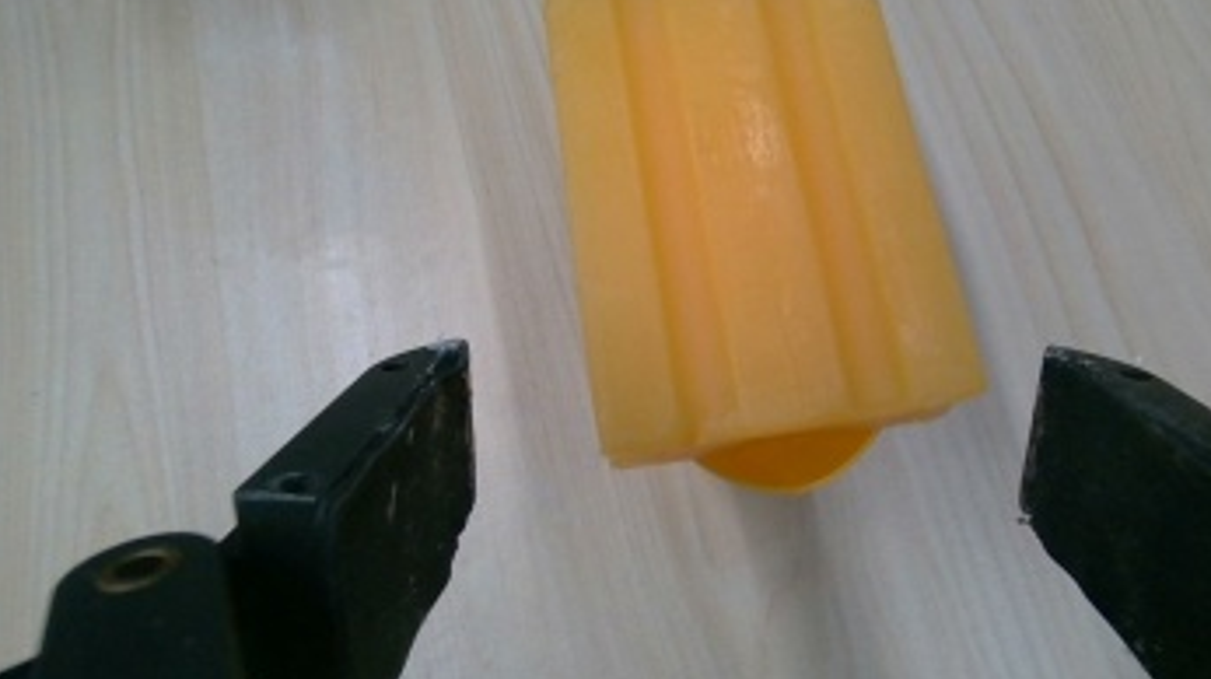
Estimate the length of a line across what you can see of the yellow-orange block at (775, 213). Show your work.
Actual size ≈ 6.9 cm
Endpoints: (575, 241), (928, 192)
Size in the image = √((928 - 575)² + (241 - 192)²) = 356 px
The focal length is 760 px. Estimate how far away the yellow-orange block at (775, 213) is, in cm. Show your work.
Depth = focal length · actual size / size in the image = 760 · 6.9 / 356 = 14.7 cm
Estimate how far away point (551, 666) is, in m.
0.203
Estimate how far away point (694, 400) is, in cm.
13.7
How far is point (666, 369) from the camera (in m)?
0.138
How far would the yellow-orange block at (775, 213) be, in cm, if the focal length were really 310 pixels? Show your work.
Depth = focal length · actual size / size in the image = 310 · 6.9 / 356 = 6.0 cm
